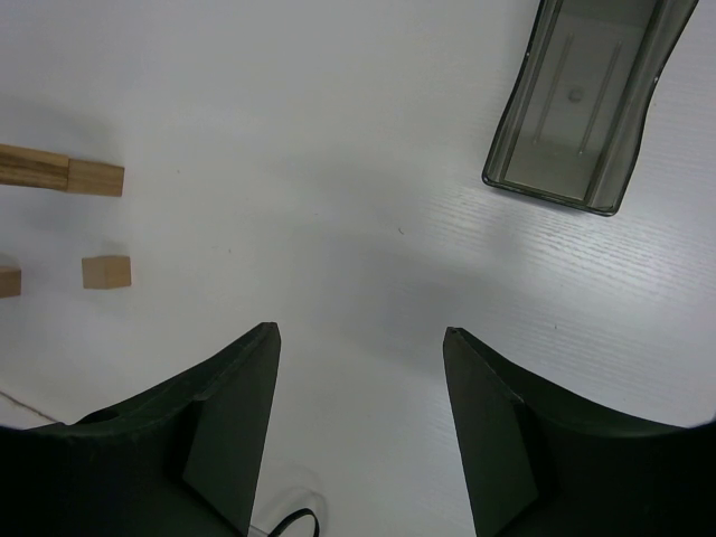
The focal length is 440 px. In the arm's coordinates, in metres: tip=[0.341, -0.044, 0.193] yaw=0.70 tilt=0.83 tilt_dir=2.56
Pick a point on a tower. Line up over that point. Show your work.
Tower: at (78, 176)
Where the gripper would land: (439, 282)
Error right in the image ~ -0.311 m
Error up in the image ~ 0.093 m
Image right, in the arm's axes = (cos(yaw), sin(yaw)) = (cos(0.70), sin(0.70)) = (0.765, 0.644)
Image up, in the arm's axes = (-sin(yaw), cos(yaw)) = (-0.644, 0.765)
Move = error right * image right + error up * image up = -0.311 * (0.765, 0.644) + 0.093 * (-0.644, 0.765) = (-0.298, -0.129) m
Goal = tip + move = (0.341, -0.044) + (-0.298, -0.129) = (0.043, -0.173) m
Length of the move = sqrt((-0.298)**2 + (-0.129)**2) = 0.325 m
Lined up before moving (within 0.02 m)? 0.325 >= 0.02, so no
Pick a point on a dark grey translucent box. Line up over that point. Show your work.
Dark grey translucent box: at (582, 101)
Where the gripper would land: (439, 282)
Error right in the image ~ 0.100 m
Error up in the image ~ 0.130 m
Image right, in the arm's axes = (cos(yaw), sin(yaw)) = (cos(0.70), sin(0.70)) = (0.765, 0.644)
Image up, in the arm's axes = (-sin(yaw), cos(yaw)) = (-0.644, 0.765)
Move = error right * image right + error up * image up = 0.100 * (0.765, 0.644) + 0.130 * (-0.644, 0.765) = (-0.007, 0.164) m
Goal = tip + move = (0.341, -0.044) + (-0.007, 0.164) = (0.334, 0.120) m
Length of the move = sqrt((-0.007)**2 + 0.164**2) = 0.164 m
Lined up before moving (within 0.02 m)? 0.164 >= 0.02, so no
